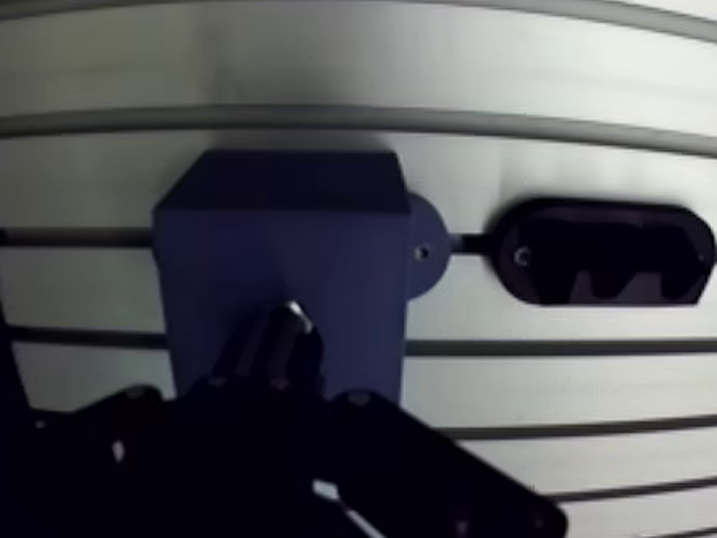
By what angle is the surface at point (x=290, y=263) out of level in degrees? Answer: 1
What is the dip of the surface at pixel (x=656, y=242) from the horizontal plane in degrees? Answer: 74
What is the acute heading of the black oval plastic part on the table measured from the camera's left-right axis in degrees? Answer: 10
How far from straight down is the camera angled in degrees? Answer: 25
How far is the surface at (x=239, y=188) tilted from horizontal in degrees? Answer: 90
